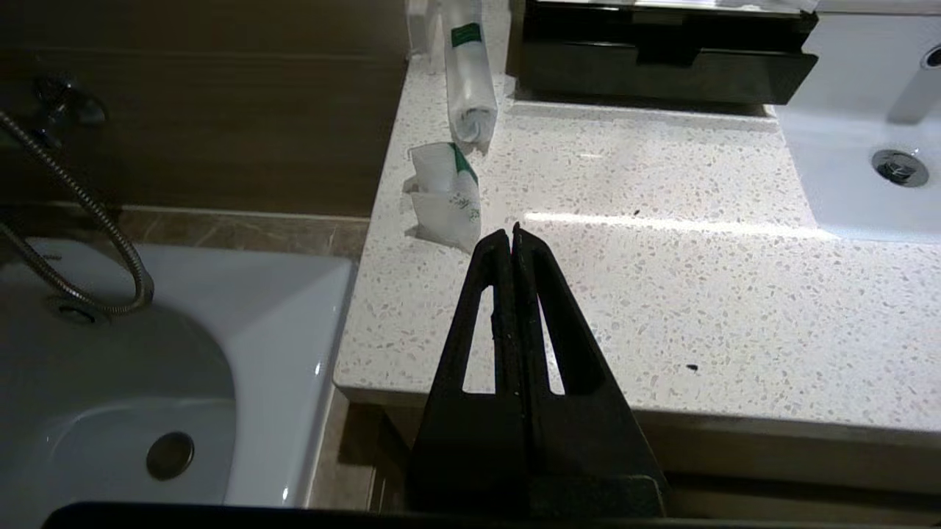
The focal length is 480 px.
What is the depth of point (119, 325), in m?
0.66
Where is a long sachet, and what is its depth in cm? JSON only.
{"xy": [469, 81], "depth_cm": 40.3}
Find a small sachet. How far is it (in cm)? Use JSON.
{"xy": [445, 195], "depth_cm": 30.2}
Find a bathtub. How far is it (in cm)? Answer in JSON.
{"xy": [147, 368], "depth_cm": 78.0}
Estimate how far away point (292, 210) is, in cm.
65.4
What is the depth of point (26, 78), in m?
0.49
